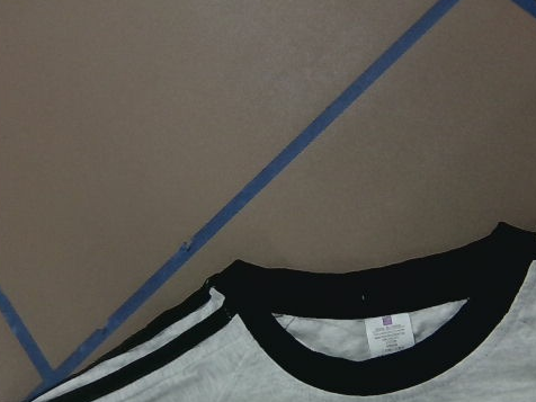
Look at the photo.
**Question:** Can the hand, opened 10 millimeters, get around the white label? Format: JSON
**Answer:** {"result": false}

